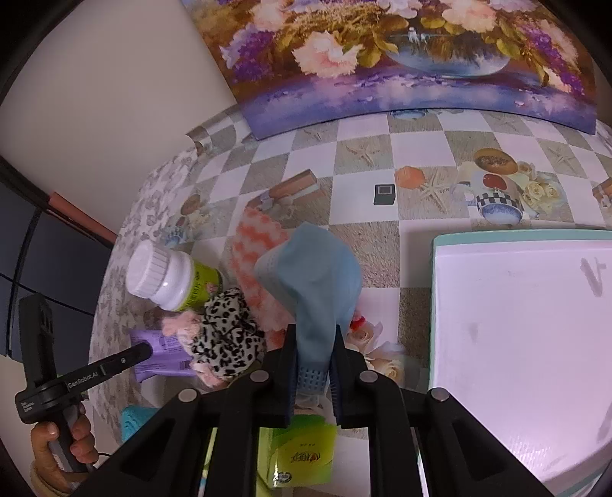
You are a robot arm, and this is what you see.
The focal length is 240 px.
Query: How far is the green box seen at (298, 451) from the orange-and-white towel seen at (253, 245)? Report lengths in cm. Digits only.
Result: 15.6
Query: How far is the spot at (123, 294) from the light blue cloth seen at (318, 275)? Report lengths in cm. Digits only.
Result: 46.2
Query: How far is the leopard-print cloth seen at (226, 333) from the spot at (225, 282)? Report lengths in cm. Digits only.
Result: 8.8
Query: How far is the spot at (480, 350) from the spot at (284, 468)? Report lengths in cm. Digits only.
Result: 16.3
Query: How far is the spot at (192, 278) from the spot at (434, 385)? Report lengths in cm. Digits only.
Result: 21.5
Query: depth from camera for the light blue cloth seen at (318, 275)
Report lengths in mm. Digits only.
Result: 108
